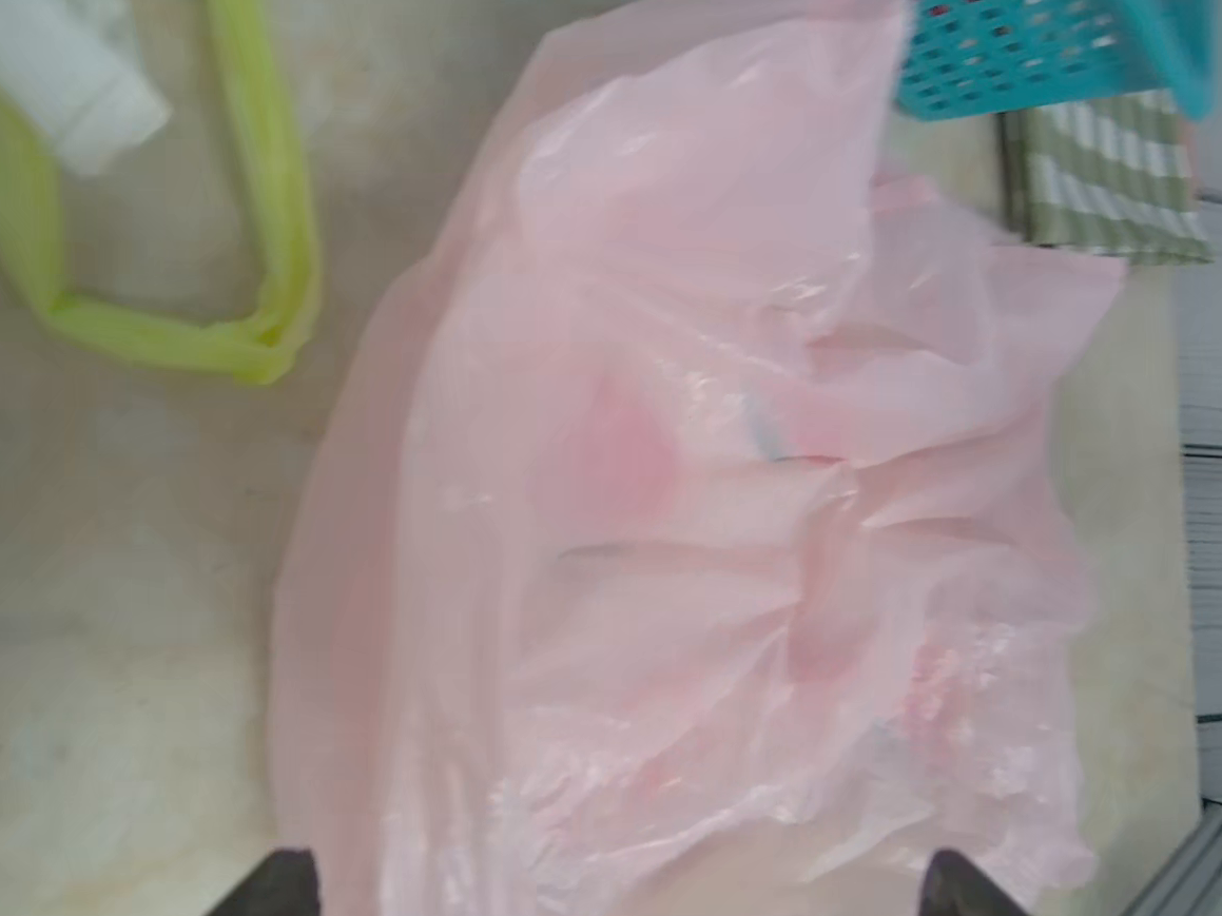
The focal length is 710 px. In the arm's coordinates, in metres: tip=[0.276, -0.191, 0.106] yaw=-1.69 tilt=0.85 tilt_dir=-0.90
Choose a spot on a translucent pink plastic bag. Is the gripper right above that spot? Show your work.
Translucent pink plastic bag: pixel (750, 515)
Going straight down, the gripper lands at: (352, 729)
Error right in the picture ≈ 0.119 m
Error up in the picture ≈ 0.048 m
Picture right, in the arm's axes = (cos(yaw), sin(yaw)) = (cos(-1.69), sin(-1.69)) = (-0.119, -0.993)
Picture up, in the arm's axes = (-sin(yaw), cos(yaw)) = (0.993, -0.119)
Move = error right · picture right + error up · picture up = 0.119 · (-0.119, -0.993) + 0.048 · (0.993, -0.119) = (0.034, -0.124) m
Goal = tip + move = (0.276, -0.191) + (0.034, -0.124) = (0.310, -0.315) m
Length of the move = √(0.034² + (-0.124)²) = 0.129 m
Lined up (within 0.02 m)? 0.129 ≥ 0.02, so no
